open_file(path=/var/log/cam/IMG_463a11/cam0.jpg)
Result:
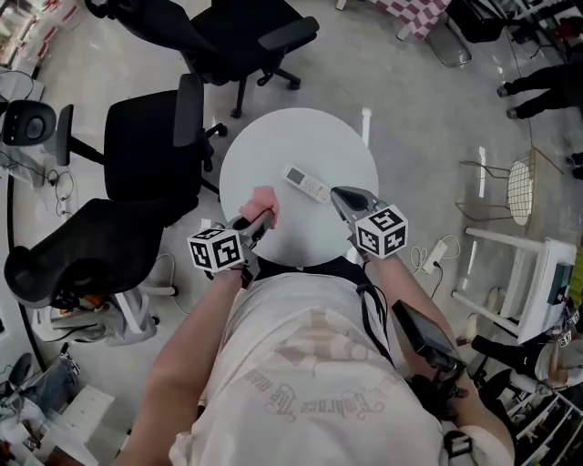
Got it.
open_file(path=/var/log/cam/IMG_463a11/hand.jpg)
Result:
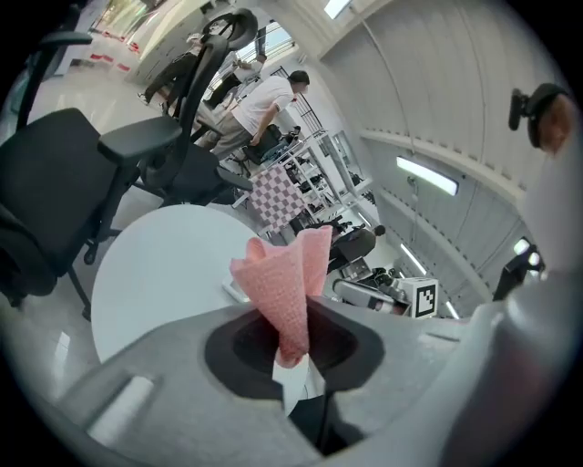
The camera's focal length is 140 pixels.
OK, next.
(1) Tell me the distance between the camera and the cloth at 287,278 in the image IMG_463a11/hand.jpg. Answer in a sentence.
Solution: It's about 0.068 m away.
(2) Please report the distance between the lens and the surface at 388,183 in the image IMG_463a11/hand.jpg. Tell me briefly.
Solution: 3.156 m.
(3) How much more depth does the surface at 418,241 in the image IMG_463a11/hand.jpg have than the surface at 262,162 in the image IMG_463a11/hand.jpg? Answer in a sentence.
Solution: My estimate is 0.495 m.
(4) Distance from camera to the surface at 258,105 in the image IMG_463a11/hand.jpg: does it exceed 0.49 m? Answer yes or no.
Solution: Yes.
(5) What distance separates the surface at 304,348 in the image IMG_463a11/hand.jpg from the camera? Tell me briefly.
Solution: Maybe 0.078 m.
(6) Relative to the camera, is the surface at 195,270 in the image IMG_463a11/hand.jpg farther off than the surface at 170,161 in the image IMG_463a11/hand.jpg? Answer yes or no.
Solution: No.
